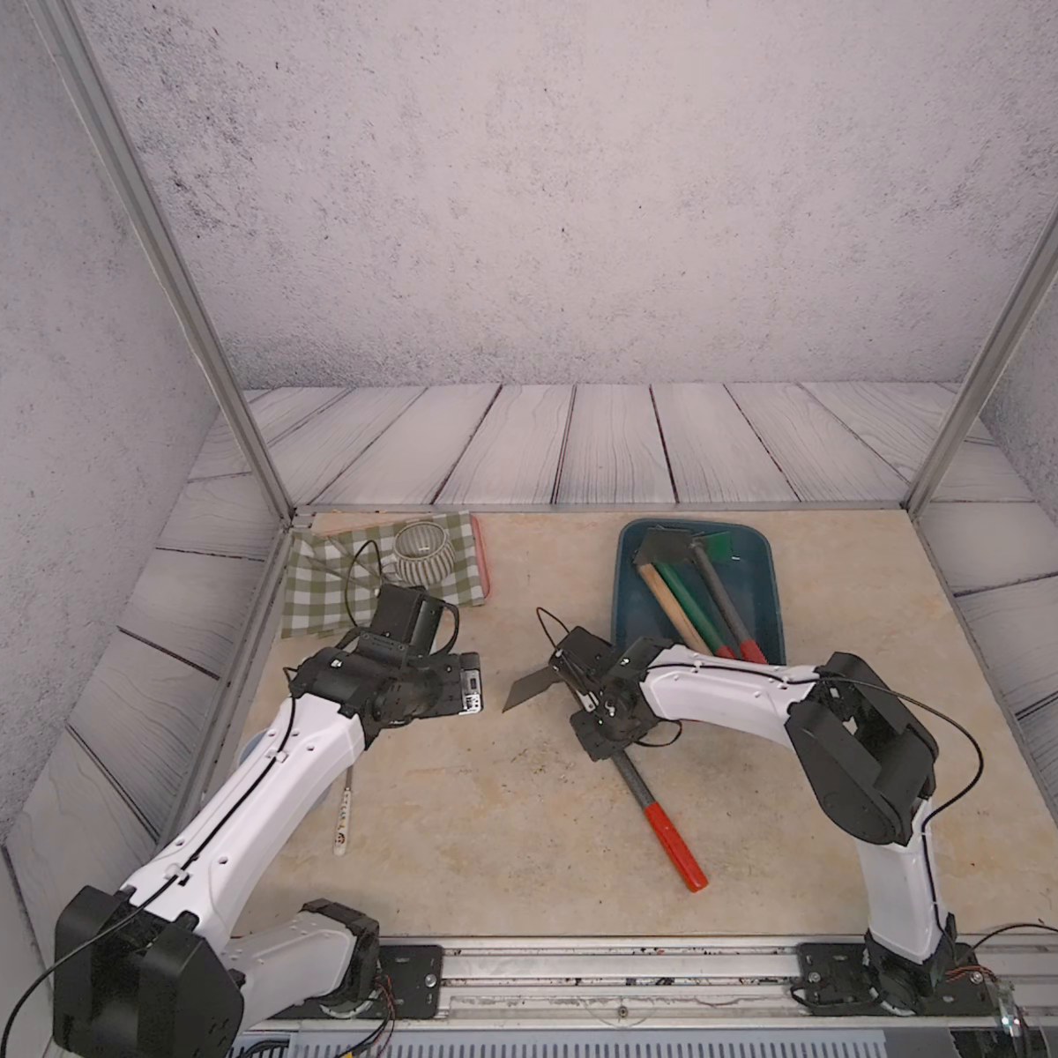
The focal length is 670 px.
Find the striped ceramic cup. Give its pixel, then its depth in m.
(424, 555), 1.062 m
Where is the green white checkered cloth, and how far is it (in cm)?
(334, 572), 112.6 cm
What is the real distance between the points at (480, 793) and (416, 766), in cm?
9.9
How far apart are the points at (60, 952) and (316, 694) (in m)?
0.21
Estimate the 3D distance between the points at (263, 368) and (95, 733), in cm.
58.1
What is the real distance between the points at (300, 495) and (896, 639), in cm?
107.3
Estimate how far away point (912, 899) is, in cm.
58.5
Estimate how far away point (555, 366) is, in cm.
105.4
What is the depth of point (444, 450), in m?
1.18
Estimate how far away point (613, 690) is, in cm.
69.6
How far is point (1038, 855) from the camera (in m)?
0.85
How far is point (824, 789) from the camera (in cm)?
52.6
